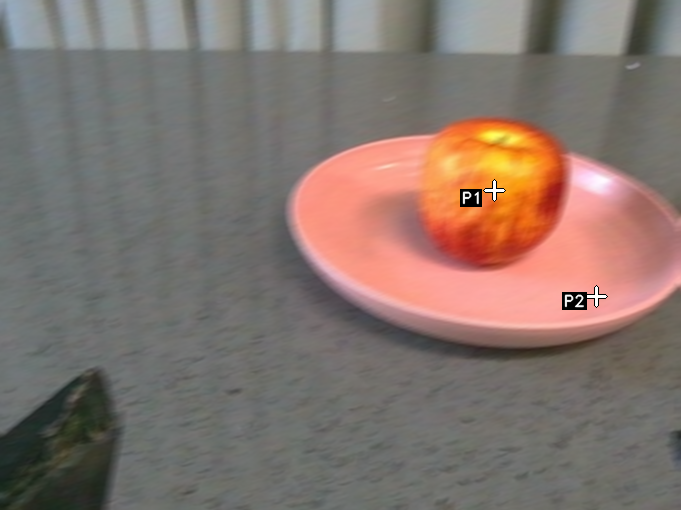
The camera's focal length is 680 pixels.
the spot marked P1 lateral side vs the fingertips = right
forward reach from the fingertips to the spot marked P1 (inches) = 7.6
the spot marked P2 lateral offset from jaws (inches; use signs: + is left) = -4.7
